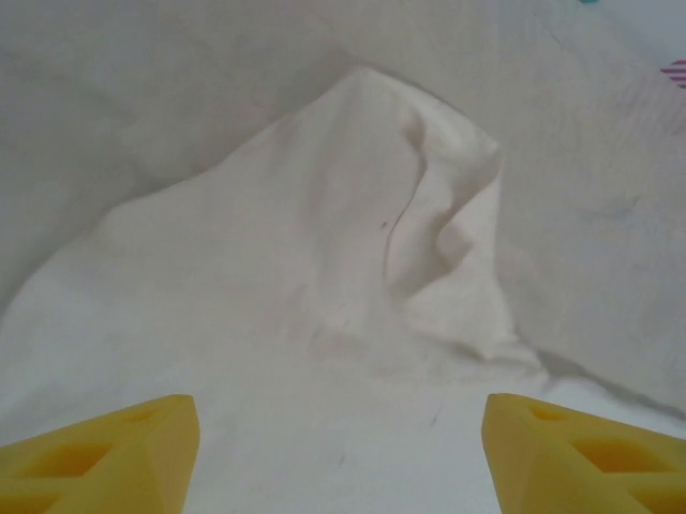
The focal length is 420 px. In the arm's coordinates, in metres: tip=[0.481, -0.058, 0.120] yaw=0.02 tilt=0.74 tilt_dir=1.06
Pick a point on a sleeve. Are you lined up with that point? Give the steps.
Sleeve: pixel (429, 203)
Where the gripper would land if lowered vertically: (243, 375)
Gap right in the image ~ 0.096 m
Gap up in the image ~ 0.085 m
Image right, in the arm's axes = (cos(yaw), sin(yaw)) = (cos(0.02), sin(0.02)) = (1.000, 0.020)
Image up, in the arm's axes = (-sin(yaw), cos(yaw)) = (-0.020, 1.000)
Move = gap right * image right + gap up * image up = 0.096 * (1.000, 0.020) + 0.085 * (-0.020, 1.000) = (0.094, 0.087) m
New position = tip + move = (0.481, -0.058) + (0.094, 0.087) = (0.575, 0.029) m
Length of the move = sqrt(0.094**2 + 0.087**2) = 0.128 m
Lined up (within 0.02 m)? 0.128 >= 0.02, so no
